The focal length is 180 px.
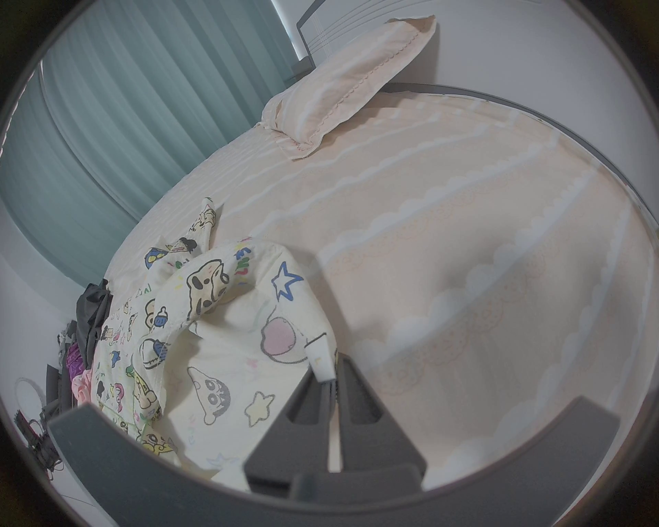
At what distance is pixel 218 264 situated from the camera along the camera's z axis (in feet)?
0.34

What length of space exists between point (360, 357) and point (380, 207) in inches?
4.58

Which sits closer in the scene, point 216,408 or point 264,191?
point 216,408

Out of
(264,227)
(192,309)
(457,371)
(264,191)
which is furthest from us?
(264,191)

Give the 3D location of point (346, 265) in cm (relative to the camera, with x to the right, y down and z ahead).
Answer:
(1.3, 0.1, 12.5)

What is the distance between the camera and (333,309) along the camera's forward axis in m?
0.11

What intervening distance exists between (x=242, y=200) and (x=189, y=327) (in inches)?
7.81

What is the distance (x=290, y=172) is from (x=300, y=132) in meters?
0.11

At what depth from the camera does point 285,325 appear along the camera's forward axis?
103mm

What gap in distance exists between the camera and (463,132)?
173 millimetres

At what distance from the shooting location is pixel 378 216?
0.14 m

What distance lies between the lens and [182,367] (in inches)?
3.99

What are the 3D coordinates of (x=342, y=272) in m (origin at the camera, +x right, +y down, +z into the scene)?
(0.009, 0.006, 0.122)

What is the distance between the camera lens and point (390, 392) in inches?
2.97

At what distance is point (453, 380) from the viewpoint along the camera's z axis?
6.8 centimetres

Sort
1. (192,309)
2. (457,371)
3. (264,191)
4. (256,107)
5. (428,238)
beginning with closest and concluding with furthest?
(457,371) → (192,309) → (428,238) → (264,191) → (256,107)

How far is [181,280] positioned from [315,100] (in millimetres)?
340

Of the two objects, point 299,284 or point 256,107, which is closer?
point 299,284

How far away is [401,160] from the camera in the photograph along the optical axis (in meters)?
0.17

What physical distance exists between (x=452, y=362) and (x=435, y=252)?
0.07m

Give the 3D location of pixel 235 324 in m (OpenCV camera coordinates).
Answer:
(-0.064, 0.041, 0.108)

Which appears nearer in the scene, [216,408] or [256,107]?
[216,408]

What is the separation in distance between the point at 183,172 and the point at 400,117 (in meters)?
1.51
